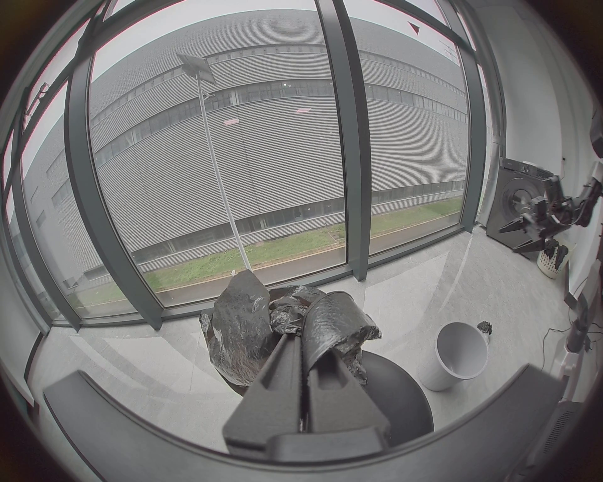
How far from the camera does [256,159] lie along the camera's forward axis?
2.070ft

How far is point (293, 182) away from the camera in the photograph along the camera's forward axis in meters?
0.697

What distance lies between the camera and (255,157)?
0.629m

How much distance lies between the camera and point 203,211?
657 mm

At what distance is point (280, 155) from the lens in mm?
646

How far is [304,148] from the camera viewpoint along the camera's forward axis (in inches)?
25.63
